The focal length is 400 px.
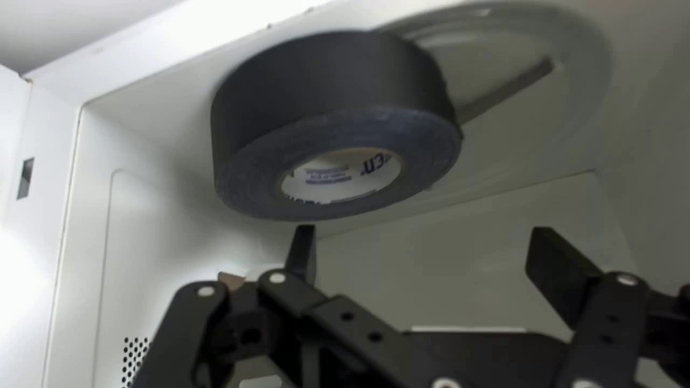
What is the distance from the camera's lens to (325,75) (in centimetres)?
19.3

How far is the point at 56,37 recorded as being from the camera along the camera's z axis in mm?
255

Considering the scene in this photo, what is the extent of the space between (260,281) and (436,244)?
0.385 m

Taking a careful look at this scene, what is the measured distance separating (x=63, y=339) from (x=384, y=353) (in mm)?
186

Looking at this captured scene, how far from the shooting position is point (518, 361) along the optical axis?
8.5cm

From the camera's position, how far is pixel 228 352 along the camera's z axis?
111mm

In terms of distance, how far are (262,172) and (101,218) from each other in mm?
94

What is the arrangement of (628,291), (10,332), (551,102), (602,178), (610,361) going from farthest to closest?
(602,178) > (551,102) > (10,332) > (628,291) > (610,361)

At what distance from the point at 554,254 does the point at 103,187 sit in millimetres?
235

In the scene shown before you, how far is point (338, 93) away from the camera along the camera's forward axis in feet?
0.623

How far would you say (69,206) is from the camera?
0.209 meters

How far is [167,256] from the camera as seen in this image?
26.5cm

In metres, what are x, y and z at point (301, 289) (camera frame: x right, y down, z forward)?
(-0.013, 0.026, 0.109)

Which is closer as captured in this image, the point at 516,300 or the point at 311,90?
the point at 311,90

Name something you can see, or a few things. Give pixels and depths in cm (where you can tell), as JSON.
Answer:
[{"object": "black tape", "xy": [337, 126], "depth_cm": 19.6}, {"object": "glass turntable", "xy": [584, 65]}]

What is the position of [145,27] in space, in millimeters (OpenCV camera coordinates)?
(-109, -91, 214)

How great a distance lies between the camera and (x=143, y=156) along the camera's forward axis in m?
0.263

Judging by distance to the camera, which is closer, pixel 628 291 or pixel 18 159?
pixel 628 291
